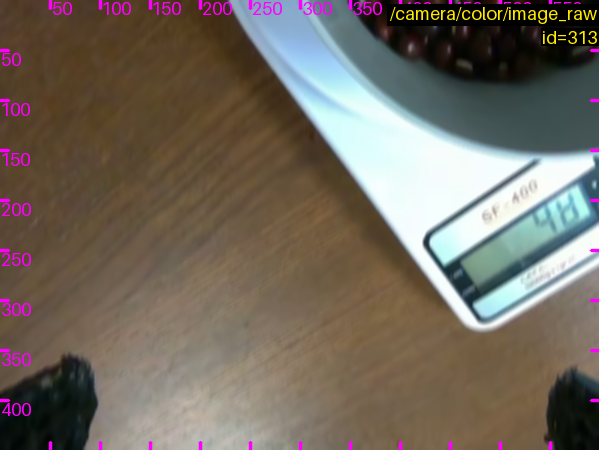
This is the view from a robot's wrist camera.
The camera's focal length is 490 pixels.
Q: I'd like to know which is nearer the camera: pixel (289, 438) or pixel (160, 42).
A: pixel (160, 42)
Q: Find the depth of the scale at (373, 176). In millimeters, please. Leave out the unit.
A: 162
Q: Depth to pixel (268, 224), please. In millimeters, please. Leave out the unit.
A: 196
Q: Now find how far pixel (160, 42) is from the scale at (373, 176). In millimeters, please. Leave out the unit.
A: 86
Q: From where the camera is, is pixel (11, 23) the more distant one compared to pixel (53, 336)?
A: no
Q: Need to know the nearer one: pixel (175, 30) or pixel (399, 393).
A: pixel (175, 30)
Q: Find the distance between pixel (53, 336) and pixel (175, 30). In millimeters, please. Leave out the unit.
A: 140
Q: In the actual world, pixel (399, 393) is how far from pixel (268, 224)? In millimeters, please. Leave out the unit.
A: 108
